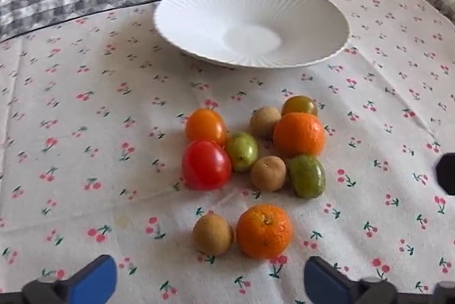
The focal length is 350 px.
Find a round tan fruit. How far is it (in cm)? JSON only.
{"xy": [212, 235], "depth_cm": 22.3}
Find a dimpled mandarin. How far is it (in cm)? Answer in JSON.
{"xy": [265, 231], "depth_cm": 21.9}
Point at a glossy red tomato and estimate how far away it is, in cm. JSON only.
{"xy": [205, 165], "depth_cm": 24.7}
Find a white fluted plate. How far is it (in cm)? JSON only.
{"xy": [311, 0], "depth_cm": 38.8}
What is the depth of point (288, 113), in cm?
29.5
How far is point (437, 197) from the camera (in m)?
0.26
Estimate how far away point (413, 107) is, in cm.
32.2
